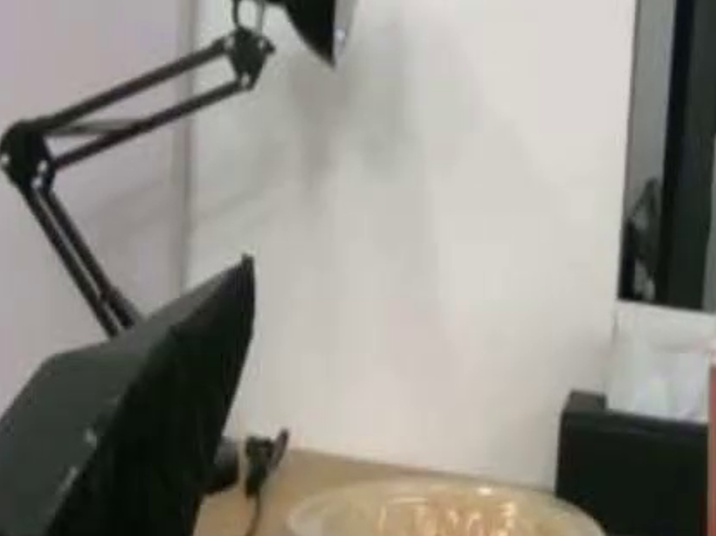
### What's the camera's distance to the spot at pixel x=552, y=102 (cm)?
94.9 cm.

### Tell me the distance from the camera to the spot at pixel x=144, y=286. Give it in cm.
107.6 cm.

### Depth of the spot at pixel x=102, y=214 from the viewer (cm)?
108.6 cm.

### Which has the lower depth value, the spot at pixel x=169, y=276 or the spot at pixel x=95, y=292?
The spot at pixel x=95, y=292.

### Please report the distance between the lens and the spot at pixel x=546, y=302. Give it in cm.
95.0 cm.

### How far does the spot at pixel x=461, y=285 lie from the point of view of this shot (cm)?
98.3 cm.

